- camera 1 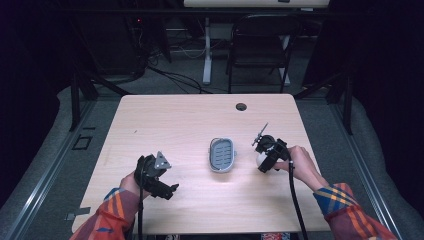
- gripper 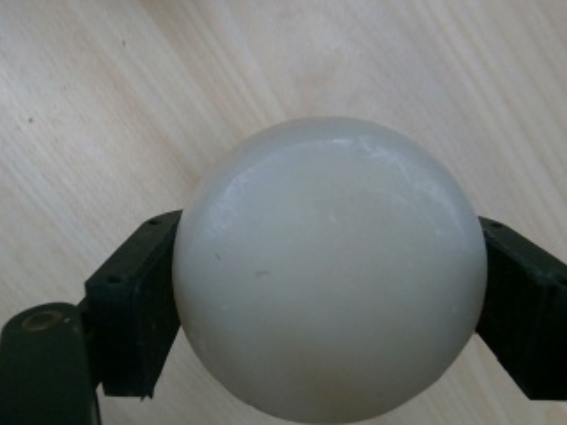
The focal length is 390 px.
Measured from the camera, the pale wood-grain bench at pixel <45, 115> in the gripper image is 137 mm away.
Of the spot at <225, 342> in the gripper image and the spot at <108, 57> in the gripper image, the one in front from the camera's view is the spot at <225, 342> in the gripper image.
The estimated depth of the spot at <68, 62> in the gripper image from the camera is 136 mm.
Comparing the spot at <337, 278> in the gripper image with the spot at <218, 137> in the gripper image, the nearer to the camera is the spot at <337, 278> in the gripper image.
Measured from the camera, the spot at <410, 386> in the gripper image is 71 mm away.
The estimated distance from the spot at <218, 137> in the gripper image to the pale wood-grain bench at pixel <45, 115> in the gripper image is 62 mm.
